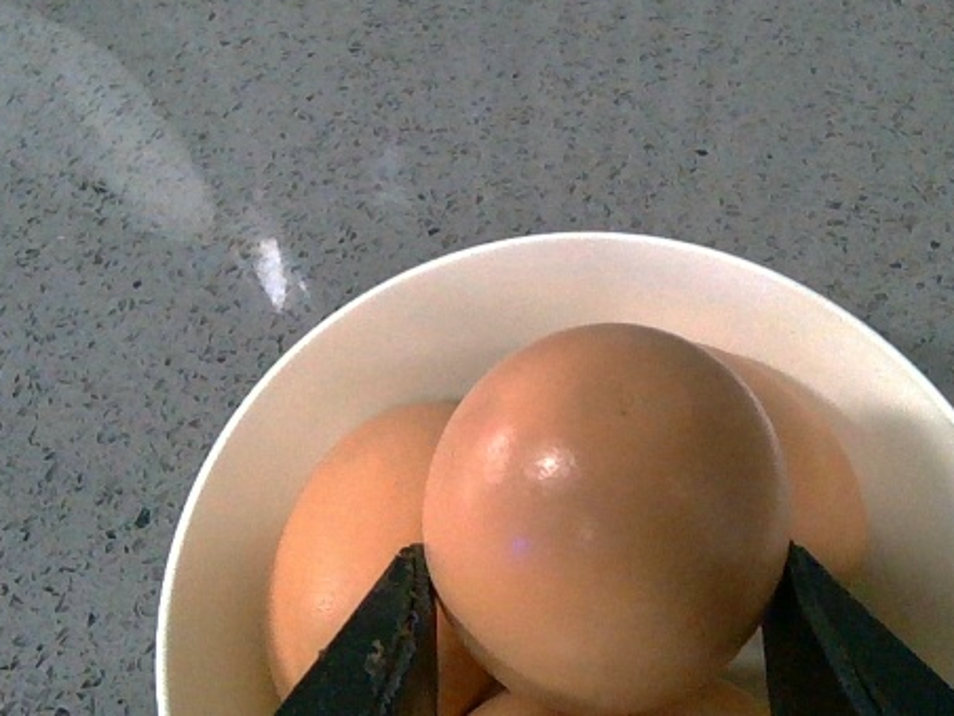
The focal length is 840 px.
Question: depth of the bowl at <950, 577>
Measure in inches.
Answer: 4.8 in

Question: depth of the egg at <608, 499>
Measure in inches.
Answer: 3.2 in

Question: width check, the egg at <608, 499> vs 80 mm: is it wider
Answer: no

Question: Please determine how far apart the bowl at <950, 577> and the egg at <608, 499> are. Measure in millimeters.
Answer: 69 mm

